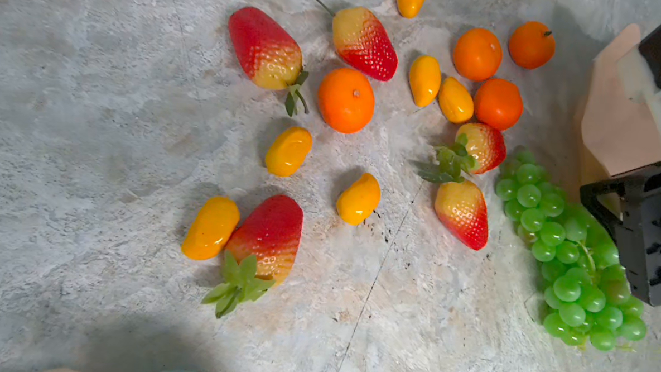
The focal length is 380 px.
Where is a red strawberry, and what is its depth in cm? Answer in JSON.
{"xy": [360, 36], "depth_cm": 27.6}
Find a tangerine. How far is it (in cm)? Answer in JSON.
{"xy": [345, 97], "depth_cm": 26.1}
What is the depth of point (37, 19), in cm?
22.2
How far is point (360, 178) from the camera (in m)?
0.288
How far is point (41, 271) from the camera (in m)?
0.203
